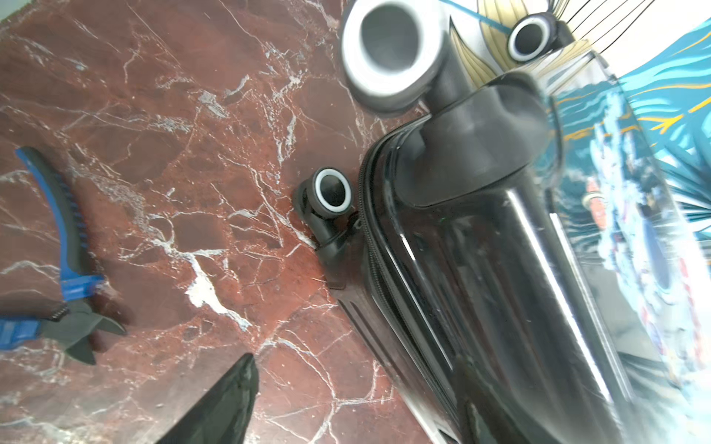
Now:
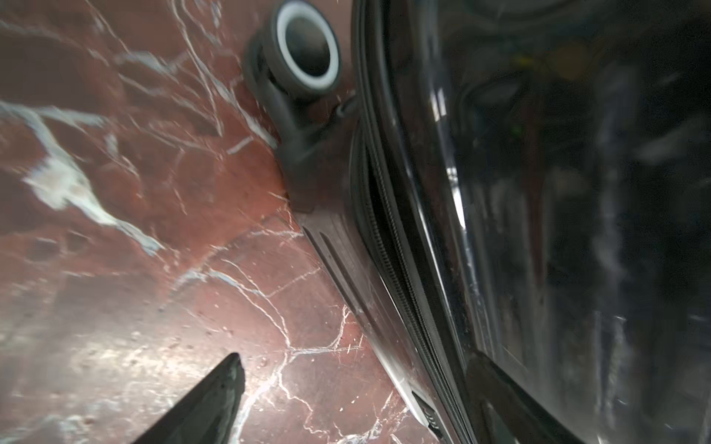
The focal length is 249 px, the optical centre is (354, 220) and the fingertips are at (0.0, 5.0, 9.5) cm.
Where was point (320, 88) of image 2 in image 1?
[341, 211]
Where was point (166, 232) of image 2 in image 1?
[252, 314]
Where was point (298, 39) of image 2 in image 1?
[327, 185]
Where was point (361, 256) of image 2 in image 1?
[380, 317]
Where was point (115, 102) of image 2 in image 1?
[227, 239]
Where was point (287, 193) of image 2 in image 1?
[324, 277]
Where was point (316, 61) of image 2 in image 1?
[337, 196]
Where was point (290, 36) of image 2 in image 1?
[322, 185]
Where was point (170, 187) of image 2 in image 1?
[255, 284]
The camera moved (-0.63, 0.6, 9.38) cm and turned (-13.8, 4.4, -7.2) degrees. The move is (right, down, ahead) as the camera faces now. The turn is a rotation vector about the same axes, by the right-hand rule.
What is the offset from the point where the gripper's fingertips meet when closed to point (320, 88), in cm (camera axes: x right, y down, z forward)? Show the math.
Match in image 1: (341, 211)
Lens distortion: small, but non-square pixels can throw off triangulation
Estimated depth: about 16.7 cm
Right of the camera: about -2.3 cm
Down from the camera: about -8.3 cm
From the fingertips = (right, down, depth) - fingertips = (-2.3, -8.3, 16.7) - (0.0, 5.0, 9.5) = (-2.3, -13.3, 7.2) cm
Between the fingers? no
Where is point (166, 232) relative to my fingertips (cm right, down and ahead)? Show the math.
Match in image 1: (252, 314)
Lens distortion: small
With the camera's turn undone = (252, 314) rotated by (13.8, -4.4, 7.2) degrees = (228, 238)
Shift in x = 228 - 166 = 62 px
Pixels from centre = 228 - 354 = -126 px
Depth = (focal length * move right - pixels from centre * move ahead) / shift = (249 * (-0.63) - (-126) * 9.38) / 62 = (-156.87 - (-1181.88)) / 62 = 1025.01 / 62 = 16.5 cm
Right of the camera = (x - centre x) * depth / focal length = (166 - 354) * 16.5 / 249 = -12.5 cm
Down from the camera = (y - centre y) * depth / focal length = (232 - 220) * 16.5 / 249 = 0.8 cm
From the fingertips = (right, down, depth) - fingertips = (-12.5, 0.8, 16.5) - (0.0, 5.0, 9.5) = (-12.5, -4.2, 7.0) cm
Between the fingers? no
